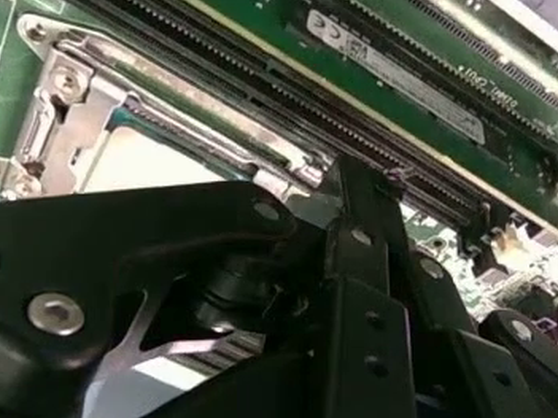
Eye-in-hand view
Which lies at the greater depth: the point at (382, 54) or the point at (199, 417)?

the point at (382, 54)

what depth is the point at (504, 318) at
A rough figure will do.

118 mm

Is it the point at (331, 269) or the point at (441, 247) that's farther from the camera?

the point at (441, 247)

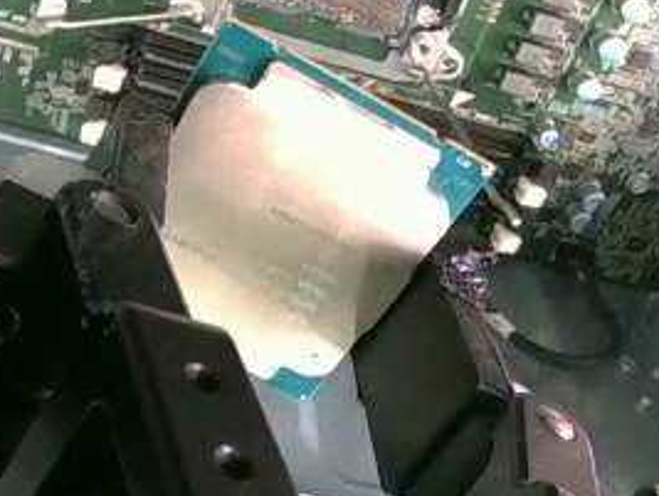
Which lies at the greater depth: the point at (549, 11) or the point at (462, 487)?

the point at (549, 11)

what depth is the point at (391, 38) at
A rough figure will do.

318 mm

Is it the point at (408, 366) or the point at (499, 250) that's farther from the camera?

the point at (499, 250)

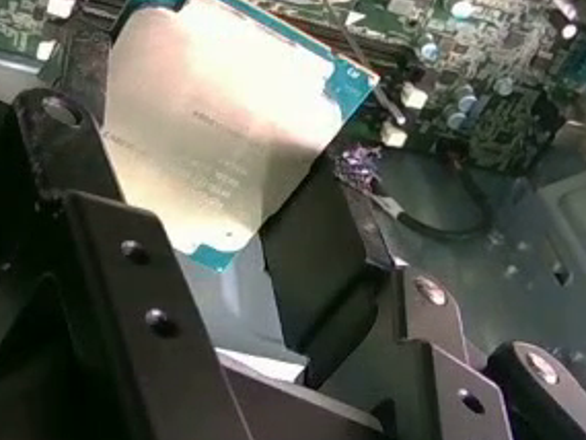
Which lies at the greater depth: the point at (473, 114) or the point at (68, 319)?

the point at (473, 114)

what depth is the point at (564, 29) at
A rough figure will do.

336 mm

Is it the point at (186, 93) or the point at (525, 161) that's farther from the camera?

the point at (525, 161)

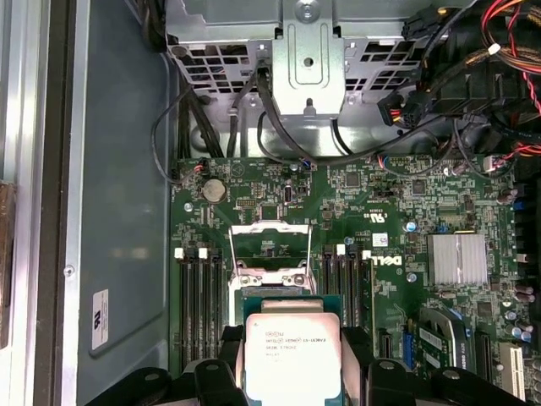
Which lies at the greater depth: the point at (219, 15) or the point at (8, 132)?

the point at (8, 132)

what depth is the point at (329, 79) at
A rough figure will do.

220 mm

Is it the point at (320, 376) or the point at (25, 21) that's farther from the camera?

the point at (25, 21)

